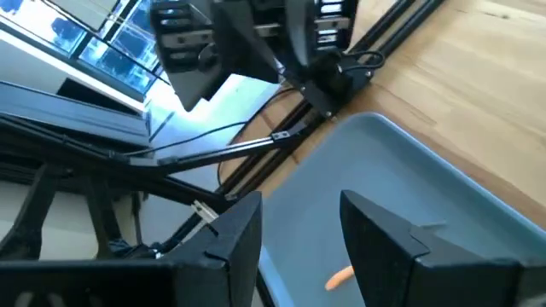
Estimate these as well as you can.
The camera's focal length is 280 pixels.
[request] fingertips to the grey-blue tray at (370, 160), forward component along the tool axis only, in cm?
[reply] Roughly 35.7 cm ahead of the tips.
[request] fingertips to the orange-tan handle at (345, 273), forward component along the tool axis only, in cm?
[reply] Roughly 24.6 cm ahead of the tips.
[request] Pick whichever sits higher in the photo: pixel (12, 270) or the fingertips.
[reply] The fingertips are higher in the photo.
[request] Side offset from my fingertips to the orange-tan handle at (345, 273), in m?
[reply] 0.096 m to the right to line up with the orange-tan handle at (345, 273).
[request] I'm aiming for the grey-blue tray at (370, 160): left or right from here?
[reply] Right!
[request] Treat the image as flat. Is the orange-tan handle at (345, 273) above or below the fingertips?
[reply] In the image, the orange-tan handle at (345, 273) is below the fingertips.
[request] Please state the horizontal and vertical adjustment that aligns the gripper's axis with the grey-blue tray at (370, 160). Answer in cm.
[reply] The in-plane displacement from the gripper axis to the grey-blue tray at (370, 160) amounts to 15.2 cm to the right and 12.7 cm down.
